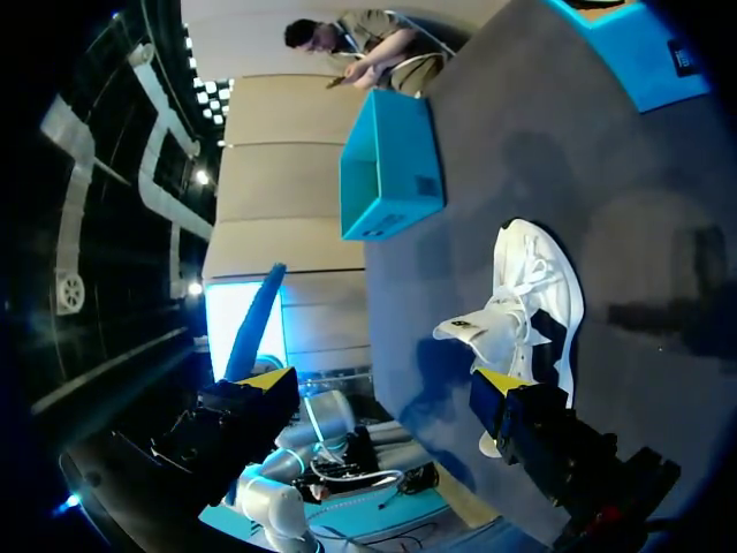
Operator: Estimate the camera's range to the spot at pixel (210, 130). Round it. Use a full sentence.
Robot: The distance between the lens and the spot at pixel (210, 130) is 368 cm.
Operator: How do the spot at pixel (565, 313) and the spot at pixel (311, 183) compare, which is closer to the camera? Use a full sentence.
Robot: Looking at the spot at pixel (565, 313) and the spot at pixel (311, 183), what sits nearer the lens is the spot at pixel (565, 313).
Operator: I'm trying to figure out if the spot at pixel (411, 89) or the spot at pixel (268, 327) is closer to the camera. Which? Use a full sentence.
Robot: Between the spot at pixel (268, 327) and the spot at pixel (411, 89), the nearer to the camera turns out to be the spot at pixel (411, 89).
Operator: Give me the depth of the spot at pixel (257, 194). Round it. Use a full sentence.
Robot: The spot at pixel (257, 194) appears at a camera distance of 200 cm.
